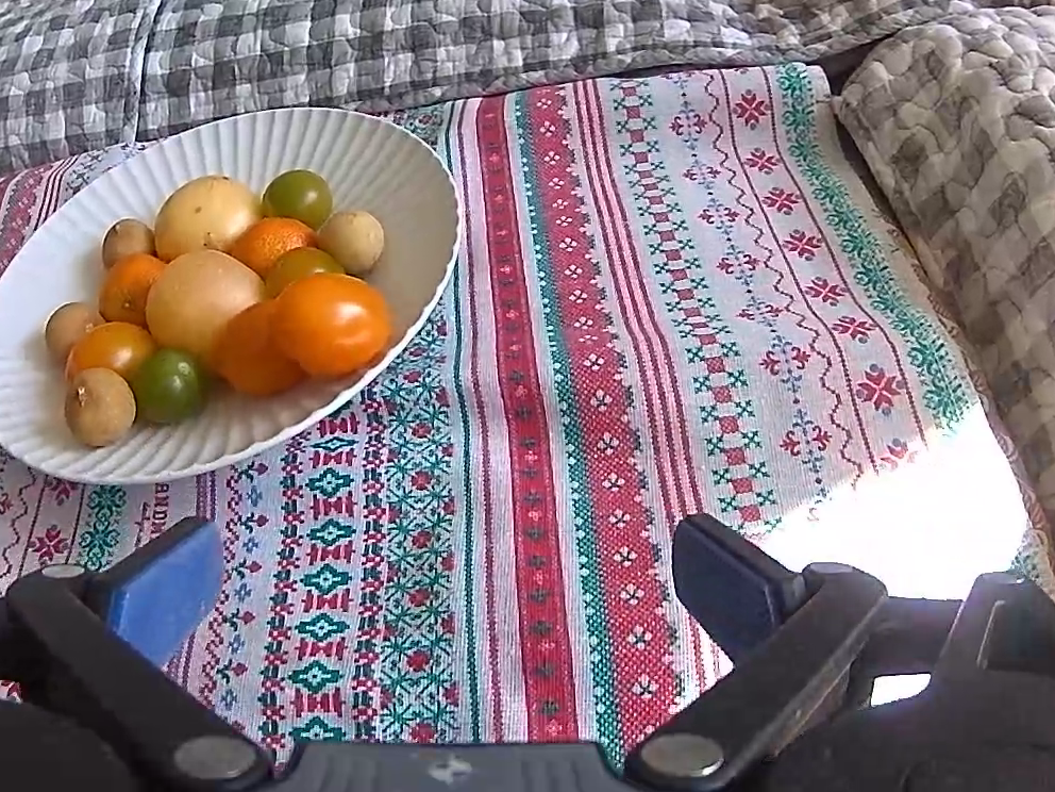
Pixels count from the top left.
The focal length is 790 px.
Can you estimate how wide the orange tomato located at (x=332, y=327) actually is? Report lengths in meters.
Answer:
0.037 meters
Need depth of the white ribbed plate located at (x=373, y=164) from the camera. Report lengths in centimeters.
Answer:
34.1 centimeters
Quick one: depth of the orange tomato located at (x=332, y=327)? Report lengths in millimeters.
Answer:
240 millimeters
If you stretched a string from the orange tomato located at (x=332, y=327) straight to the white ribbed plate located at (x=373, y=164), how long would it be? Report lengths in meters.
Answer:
0.124 meters
